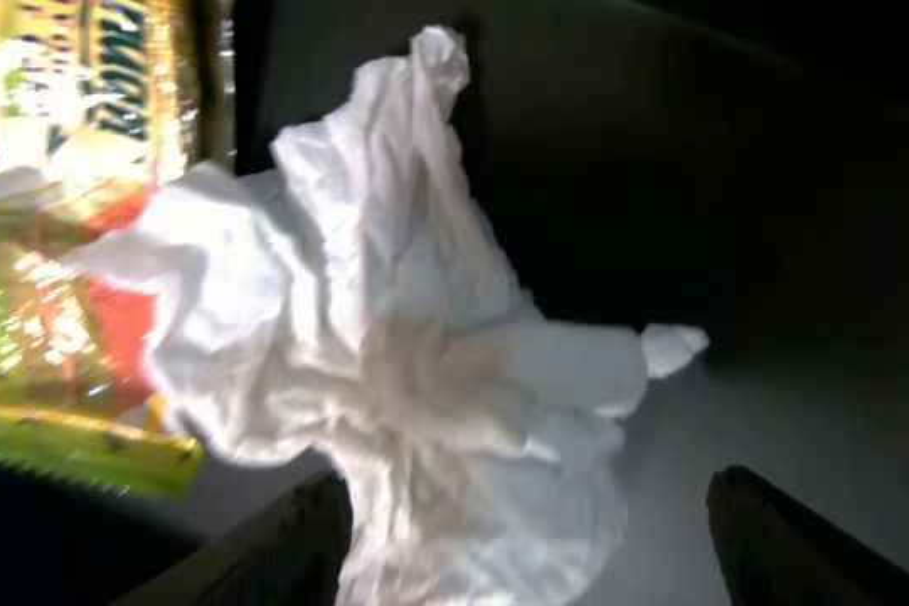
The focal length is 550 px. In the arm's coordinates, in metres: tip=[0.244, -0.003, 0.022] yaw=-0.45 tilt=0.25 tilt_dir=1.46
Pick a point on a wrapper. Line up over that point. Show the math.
Wrapper: pixel (103, 115)
Going straight down, the gripper lands at: (520, 486)
Error right in the picture ≈ -0.086 m
Error up in the picture ≈ 0.066 m
Picture right, in the arm's axes = (cos(yaw), sin(yaw)) = (cos(-0.45), sin(-0.45)) = (0.900, -0.435)
Picture up, in the arm's axes = (-sin(yaw), cos(yaw)) = (0.435, 0.900)
Move = error right · picture right + error up · picture up = -0.086 · (0.900, -0.435) + 0.066 · (0.435, 0.900) = (-0.049, 0.097) m
New position = tip + move = (0.244, -0.003) + (-0.049, 0.097) = (0.195, 0.094) m
Length of the move = √((-0.049)² + 0.097²) = 0.109 m
Already lined up (within 0.02 m)? 0.109 ≥ 0.02, so no
